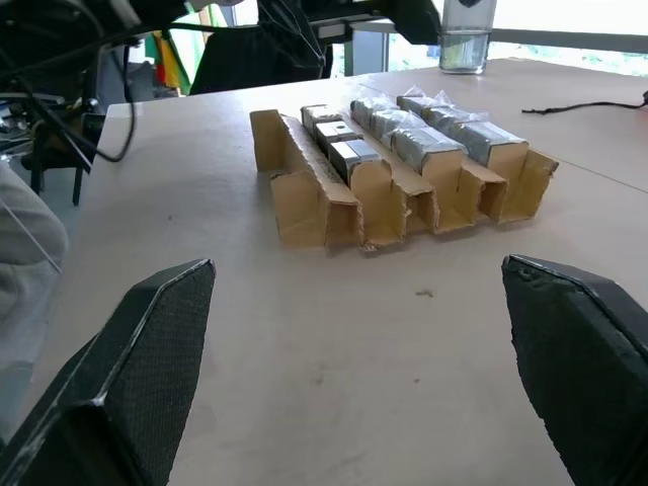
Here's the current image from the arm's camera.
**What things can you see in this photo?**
I can see a table, a brown cardboard holder with silvery wrapped blocks in it, a clear glass container with liquid, some black cables and two dark gripper fingers.

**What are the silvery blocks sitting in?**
The brown cardboard holder

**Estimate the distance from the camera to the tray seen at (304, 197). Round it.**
about 23 cm

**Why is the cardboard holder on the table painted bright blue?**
It isn't blue; the cardboard is plain brown.

